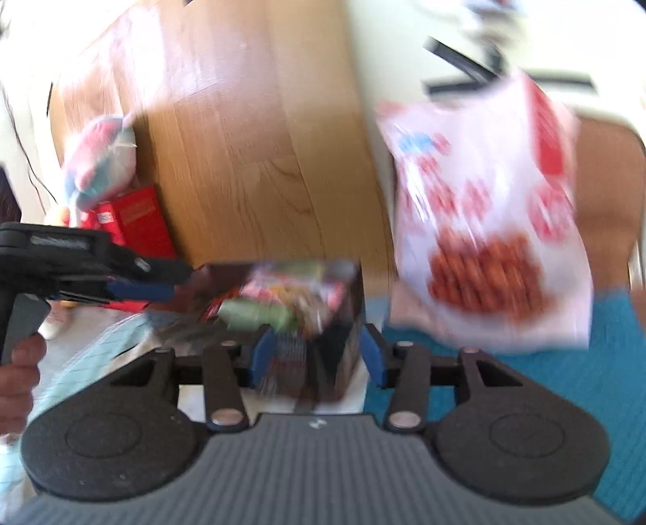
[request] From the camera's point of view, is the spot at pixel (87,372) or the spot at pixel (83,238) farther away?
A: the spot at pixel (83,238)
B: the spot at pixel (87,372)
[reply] B: the spot at pixel (87,372)
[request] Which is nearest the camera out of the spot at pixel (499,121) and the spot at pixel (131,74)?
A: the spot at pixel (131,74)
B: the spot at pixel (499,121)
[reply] B: the spot at pixel (499,121)
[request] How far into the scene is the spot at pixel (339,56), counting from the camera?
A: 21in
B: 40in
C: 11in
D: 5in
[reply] C: 11in
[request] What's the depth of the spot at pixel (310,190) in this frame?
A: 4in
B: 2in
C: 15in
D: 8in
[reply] C: 15in
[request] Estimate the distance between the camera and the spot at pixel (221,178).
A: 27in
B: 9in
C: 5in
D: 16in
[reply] D: 16in
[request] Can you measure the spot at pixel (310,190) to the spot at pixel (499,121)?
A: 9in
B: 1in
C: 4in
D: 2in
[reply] A: 9in
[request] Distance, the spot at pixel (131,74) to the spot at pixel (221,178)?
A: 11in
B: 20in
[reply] A: 11in
